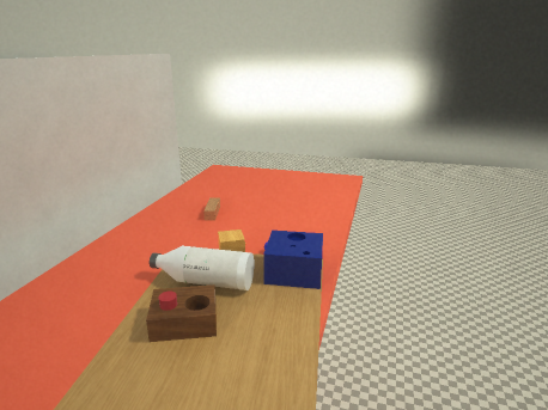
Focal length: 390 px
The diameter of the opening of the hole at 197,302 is 4.1 cm.
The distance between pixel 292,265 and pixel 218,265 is 13.6 cm.
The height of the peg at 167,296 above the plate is 1.7 cm.
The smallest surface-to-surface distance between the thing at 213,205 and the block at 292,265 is 24.7 cm.
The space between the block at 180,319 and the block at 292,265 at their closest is 10.6 cm.
